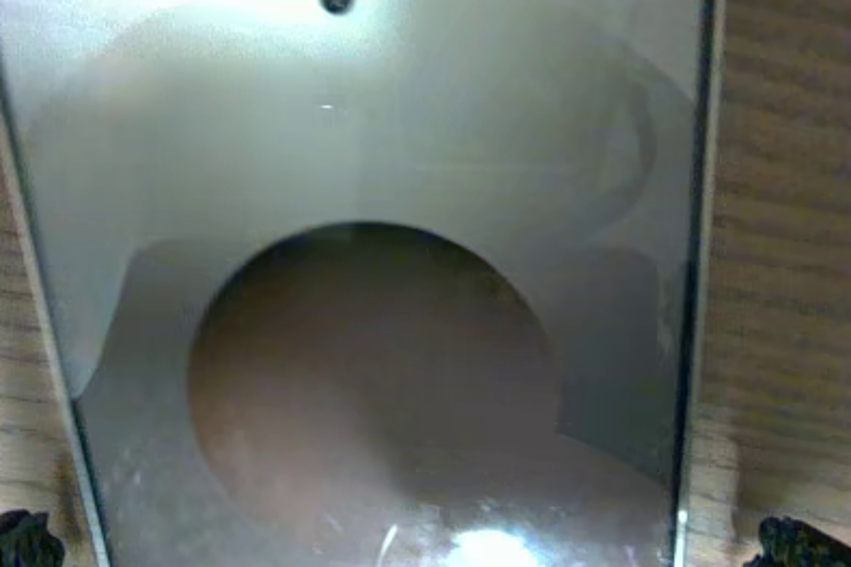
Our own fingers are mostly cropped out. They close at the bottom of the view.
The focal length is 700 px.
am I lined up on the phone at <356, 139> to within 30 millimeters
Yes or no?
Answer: No
